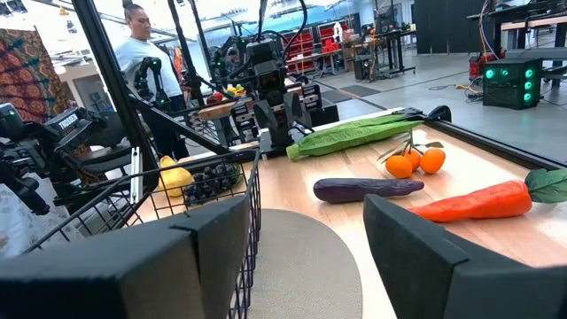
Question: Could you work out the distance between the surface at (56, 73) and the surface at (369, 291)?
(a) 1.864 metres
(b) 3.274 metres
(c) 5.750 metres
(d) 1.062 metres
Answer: (b)

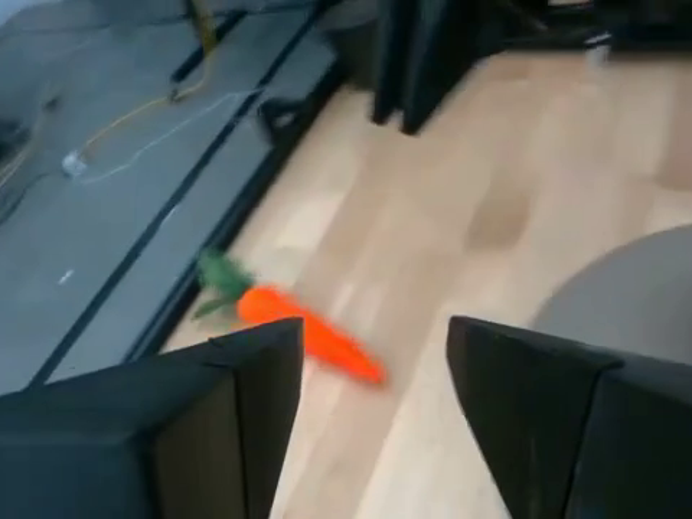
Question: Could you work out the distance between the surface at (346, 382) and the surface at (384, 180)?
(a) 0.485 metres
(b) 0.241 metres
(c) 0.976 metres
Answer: (b)

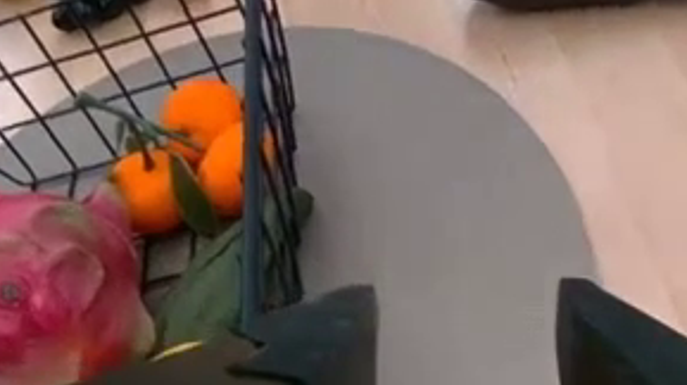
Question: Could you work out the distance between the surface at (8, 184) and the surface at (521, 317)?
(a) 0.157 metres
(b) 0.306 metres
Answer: (b)

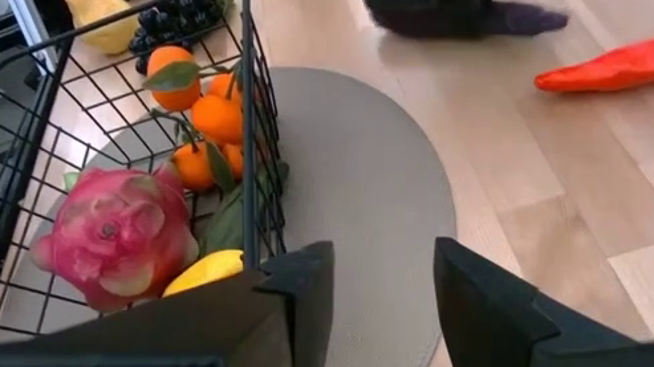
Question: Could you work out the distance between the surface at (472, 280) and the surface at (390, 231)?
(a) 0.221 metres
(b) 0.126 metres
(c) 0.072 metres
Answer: (a)

